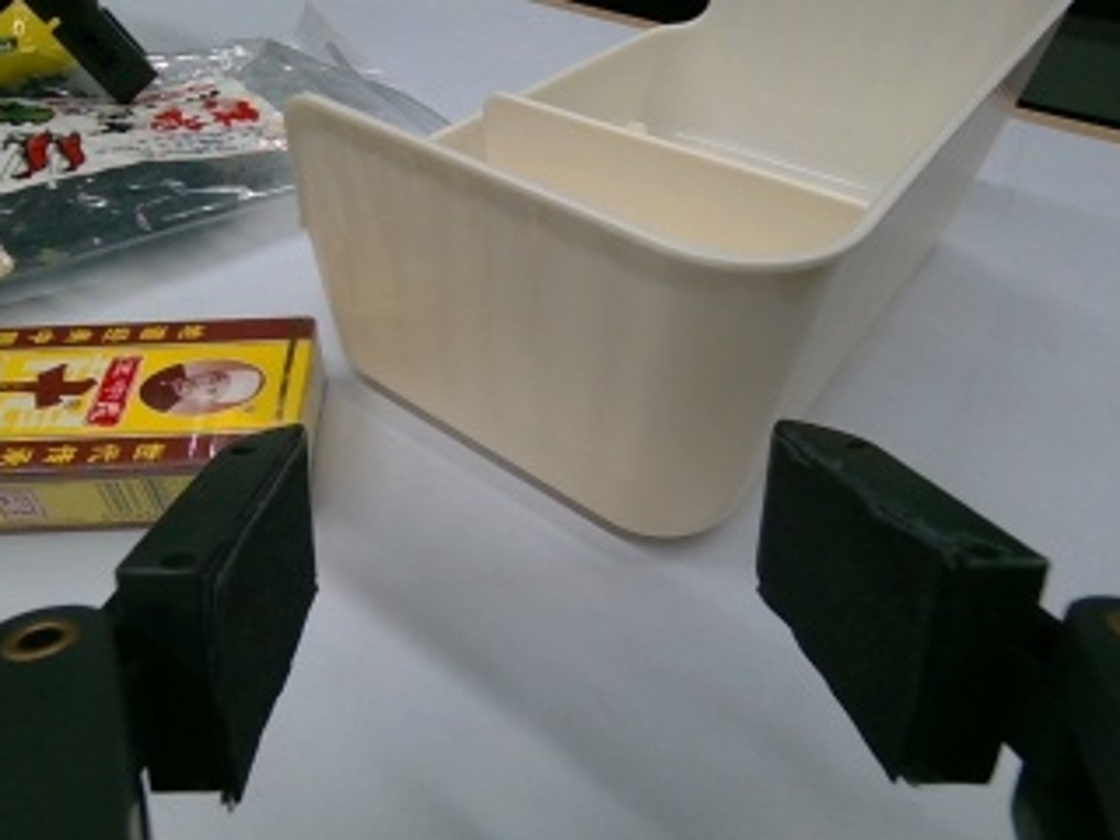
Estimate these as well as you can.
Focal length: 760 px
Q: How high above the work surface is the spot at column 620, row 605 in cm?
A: about 0.0 centimeters
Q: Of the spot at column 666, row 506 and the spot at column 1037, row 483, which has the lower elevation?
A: the spot at column 1037, row 483
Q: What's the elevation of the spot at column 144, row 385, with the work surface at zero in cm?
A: about 2.3 centimeters
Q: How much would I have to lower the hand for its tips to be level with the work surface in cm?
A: about 7.8 centimeters
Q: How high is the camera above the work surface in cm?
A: about 16.2 centimeters
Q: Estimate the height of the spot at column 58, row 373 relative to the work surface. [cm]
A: about 2.3 centimeters
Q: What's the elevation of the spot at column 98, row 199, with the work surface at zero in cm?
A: about 2.4 centimeters
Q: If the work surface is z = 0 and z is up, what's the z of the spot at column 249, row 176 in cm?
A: about 1.6 centimeters
